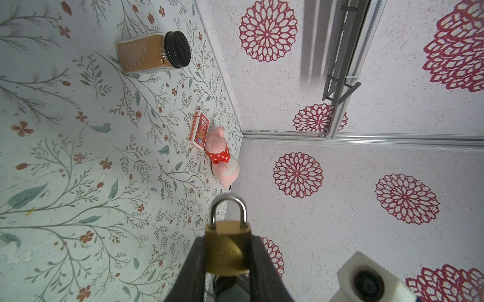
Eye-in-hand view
Cutting away the image from the top down, is the steel shackle seen at (220, 196) gone before the spice jar seen at (155, 51)?
1) yes
2) no
=> 2
If two balls were rolled at equal speed straight from the camera, one to the brass padlock seen at (227, 234) and one to the spice jar seen at (155, 51), which object would be hit later, the spice jar seen at (155, 51) or the brass padlock seen at (227, 234)?
1) the spice jar
2) the brass padlock
=> 1
Someone says the steel shackle seen at (220, 196) is farther from the camera than the spice jar seen at (155, 51). Are they right?
1) yes
2) no
=> 2
